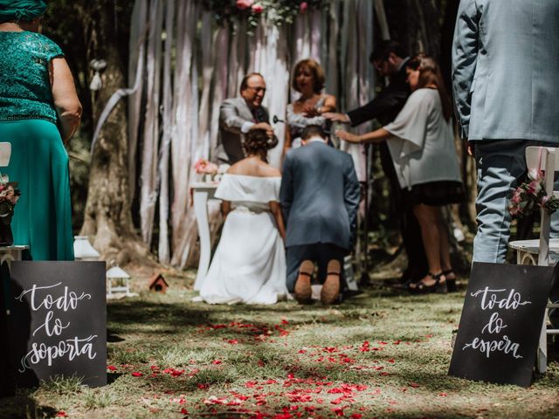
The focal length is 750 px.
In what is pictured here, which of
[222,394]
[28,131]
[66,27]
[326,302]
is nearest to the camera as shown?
[222,394]

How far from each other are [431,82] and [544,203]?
321cm

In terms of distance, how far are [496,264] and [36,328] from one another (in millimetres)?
1916

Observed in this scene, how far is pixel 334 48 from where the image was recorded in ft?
24.4

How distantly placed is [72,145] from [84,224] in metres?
5.17

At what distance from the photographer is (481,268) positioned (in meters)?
3.24

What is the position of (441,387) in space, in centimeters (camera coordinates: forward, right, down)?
(307, 66, 72)

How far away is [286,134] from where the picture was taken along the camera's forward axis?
22.7 feet

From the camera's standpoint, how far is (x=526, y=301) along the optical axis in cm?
307

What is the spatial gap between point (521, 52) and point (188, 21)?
4513mm

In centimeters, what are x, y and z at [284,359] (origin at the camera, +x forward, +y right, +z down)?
(367, 2, 73)

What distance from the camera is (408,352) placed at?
3779mm

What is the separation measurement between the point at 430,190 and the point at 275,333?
2325 mm

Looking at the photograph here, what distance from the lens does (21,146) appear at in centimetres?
357

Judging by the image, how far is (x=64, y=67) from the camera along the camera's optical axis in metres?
3.65

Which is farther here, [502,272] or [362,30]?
[362,30]

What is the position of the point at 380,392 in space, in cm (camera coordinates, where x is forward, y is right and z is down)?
(300, 40, 73)

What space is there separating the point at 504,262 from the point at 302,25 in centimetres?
453

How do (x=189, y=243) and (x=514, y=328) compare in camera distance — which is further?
(x=189, y=243)

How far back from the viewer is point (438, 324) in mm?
4594

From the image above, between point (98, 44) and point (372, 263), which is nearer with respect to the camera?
point (98, 44)

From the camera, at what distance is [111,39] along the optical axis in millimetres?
7219

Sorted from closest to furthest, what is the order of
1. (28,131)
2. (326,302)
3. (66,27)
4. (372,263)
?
1. (28,131)
2. (326,302)
3. (372,263)
4. (66,27)
